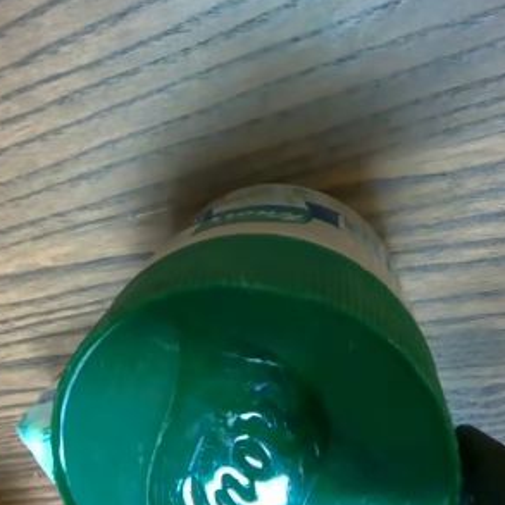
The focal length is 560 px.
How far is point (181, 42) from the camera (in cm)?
15.4
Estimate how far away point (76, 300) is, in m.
0.180
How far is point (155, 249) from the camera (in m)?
0.171
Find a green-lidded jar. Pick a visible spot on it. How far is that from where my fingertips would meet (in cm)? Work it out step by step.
Where the fingertips would meet: at (216, 452), depth: about 9.5 cm
Green-lidded jar: at (240, 436), depth: about 8.7 cm
Ahead = object depth - fingertip depth = 8.7 - 9.5 = -0.8 cm
Right of the fingertips: about 0.4 cm
Down from the fingertips: about -0.5 cm
Distance = sqrt(ahead^2 + right^2 + down^2) = sqrt((-0.8)^2 + 0.4^2 + (-0.5)^2) = 1.0 cm
